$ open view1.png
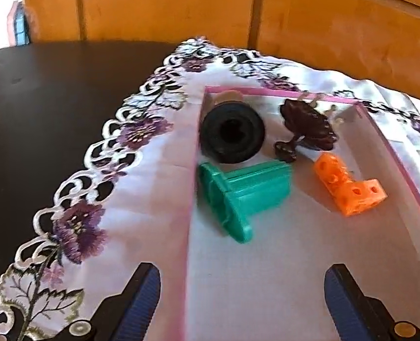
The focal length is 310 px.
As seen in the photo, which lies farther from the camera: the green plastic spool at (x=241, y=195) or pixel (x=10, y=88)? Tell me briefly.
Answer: Pixel (x=10, y=88) sits farther back.
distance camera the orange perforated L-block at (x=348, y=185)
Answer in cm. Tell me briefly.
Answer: Estimated at 23.3 cm.
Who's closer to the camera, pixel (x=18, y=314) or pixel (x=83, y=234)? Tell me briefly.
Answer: Pixel (x=18, y=314) sits closer.
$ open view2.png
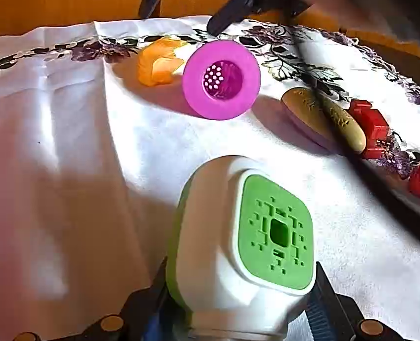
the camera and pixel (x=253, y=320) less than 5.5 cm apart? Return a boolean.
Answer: False
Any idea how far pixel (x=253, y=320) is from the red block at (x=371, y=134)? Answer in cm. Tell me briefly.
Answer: I'd say 16.7 cm.
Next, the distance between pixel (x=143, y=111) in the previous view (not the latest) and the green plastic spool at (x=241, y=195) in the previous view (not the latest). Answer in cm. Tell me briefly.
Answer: The distance is about 20.0 cm.
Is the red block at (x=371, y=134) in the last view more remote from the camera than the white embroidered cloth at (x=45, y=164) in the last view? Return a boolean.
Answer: True
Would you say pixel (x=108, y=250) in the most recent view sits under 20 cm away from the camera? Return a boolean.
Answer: True
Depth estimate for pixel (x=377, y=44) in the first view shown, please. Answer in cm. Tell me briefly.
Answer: About 46.6 cm from the camera.
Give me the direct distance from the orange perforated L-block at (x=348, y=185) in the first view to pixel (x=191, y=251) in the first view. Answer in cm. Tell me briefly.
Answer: 13.6 cm or so.
